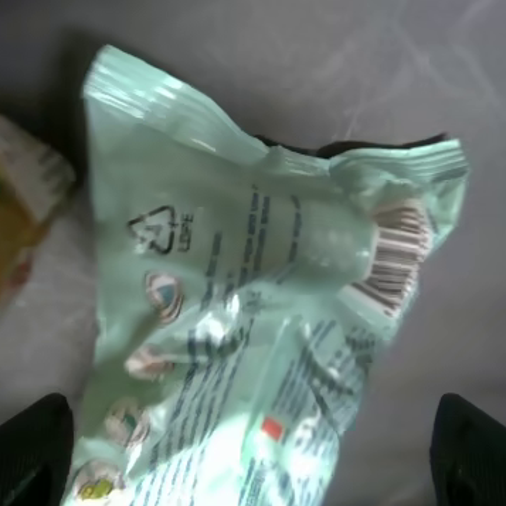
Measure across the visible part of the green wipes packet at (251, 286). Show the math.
Physical size ~ 7.0 cm
Opposite edges: (100, 279), (412, 295)
Size in the image = sqrt((412 - 100)**2 + (295 - 279)**2) = 312 px
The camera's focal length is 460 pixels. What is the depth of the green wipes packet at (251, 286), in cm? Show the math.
Distance from the camera = focal length * physical size / size in the image = 460 * 7.0 / 312 = 10.3 cm
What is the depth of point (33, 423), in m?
0.08
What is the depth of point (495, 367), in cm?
14.3
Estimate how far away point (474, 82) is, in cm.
10.3
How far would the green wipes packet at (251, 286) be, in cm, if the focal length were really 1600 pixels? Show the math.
Distance from the camera = focal length * physical size / size in the image = 1600 * 7.0 / 312 = 35.9 cm
